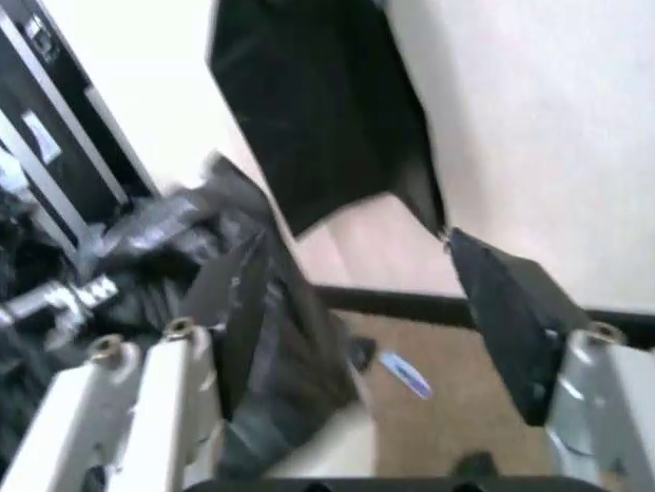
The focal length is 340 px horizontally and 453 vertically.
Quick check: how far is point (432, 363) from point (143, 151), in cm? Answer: 72.4 centimetres.
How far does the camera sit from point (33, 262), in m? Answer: 1.032 metres.
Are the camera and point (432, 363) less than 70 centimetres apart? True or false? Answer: True.
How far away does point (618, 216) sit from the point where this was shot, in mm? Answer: 374 millimetres.
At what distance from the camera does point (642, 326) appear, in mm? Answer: 424 millimetres.
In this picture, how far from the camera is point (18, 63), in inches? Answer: 38.8 inches.
